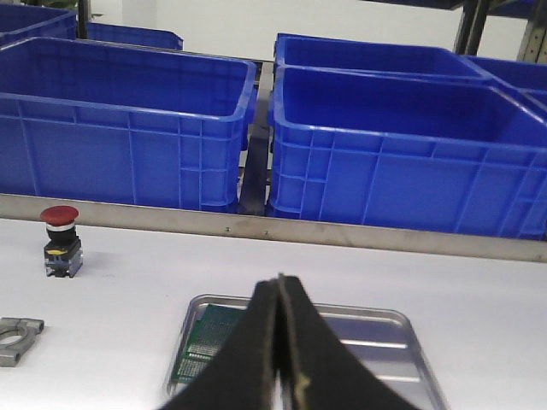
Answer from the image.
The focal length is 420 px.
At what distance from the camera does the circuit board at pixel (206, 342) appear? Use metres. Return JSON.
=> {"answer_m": 0.411}
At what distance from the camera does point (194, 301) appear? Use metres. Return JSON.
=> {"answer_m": 0.456}
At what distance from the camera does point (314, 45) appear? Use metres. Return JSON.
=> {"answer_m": 1.092}
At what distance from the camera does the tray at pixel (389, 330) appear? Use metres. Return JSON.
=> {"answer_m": 0.454}
